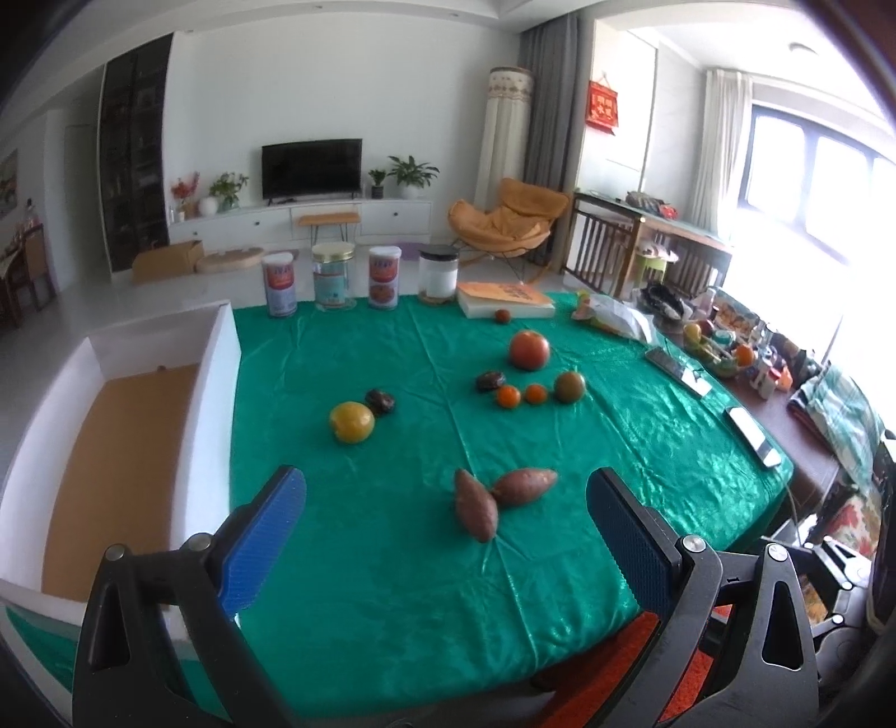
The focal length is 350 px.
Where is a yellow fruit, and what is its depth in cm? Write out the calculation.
Pixel: (350, 418)
Endpoints: (343, 403), (362, 440)
Size in the image = √((362 − 343)² + (440 − 403)²) = 42 px
Actual size ≈ 4.8 cm
Distance = focal length × actual size ÷ size in the image = 350 × 4.8 ÷ 42 = 40.0 cm
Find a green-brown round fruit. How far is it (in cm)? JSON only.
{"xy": [570, 382], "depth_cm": 48.6}
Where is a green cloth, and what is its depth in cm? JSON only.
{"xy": [381, 607], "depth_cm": 24.4}
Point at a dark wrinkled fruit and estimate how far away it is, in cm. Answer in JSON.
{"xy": [381, 402], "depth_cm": 43.0}
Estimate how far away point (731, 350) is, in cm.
76.0
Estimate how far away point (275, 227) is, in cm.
242.2
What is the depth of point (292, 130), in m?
2.154
